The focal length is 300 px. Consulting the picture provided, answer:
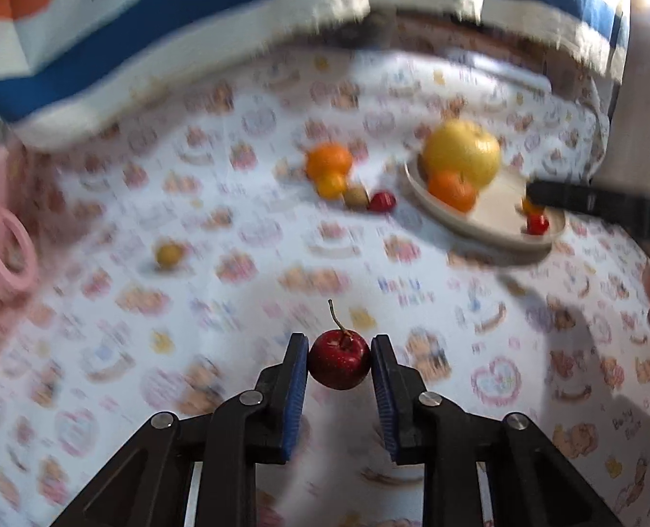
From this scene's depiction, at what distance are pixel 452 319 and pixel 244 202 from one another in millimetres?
221

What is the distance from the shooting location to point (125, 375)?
147 millimetres

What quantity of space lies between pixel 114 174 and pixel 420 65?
36.7 cm

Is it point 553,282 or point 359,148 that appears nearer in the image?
point 553,282

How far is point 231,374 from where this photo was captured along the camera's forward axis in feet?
0.51

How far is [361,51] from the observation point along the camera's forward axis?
260 millimetres

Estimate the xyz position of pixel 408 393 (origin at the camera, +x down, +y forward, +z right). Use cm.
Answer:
(4.0, 8.3, 2.6)

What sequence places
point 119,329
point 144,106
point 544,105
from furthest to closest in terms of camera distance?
point 544,105 → point 144,106 → point 119,329

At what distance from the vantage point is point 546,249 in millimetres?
246

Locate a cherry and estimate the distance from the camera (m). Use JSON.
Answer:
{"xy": [338, 365], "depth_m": 0.112}

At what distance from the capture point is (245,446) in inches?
2.41

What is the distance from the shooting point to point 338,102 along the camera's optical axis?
28.3 centimetres

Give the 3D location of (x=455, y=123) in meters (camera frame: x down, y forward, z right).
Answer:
(-0.152, 0.273, 0.140)

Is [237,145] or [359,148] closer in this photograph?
[237,145]

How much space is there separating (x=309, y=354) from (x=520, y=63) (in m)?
0.58

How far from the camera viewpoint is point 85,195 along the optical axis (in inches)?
10.47

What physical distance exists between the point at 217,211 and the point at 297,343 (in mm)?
209

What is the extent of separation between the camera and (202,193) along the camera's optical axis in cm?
30.5
